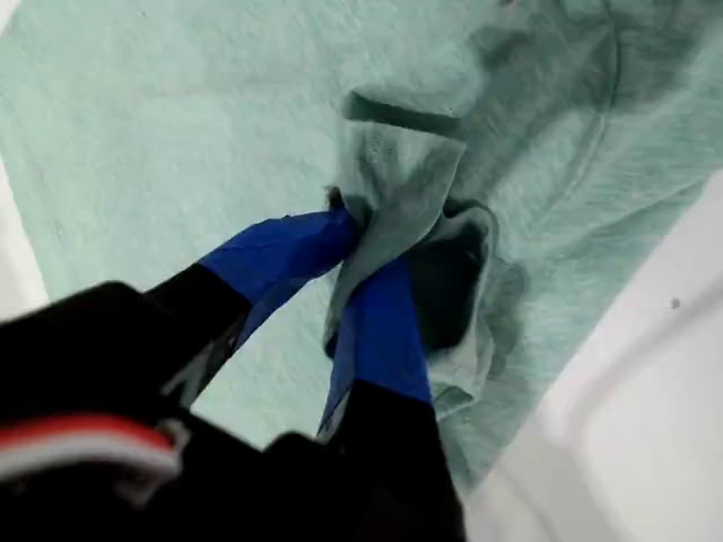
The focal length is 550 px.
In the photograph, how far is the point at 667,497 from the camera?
19.9cm

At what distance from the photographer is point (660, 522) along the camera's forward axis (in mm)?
202

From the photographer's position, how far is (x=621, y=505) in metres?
0.207
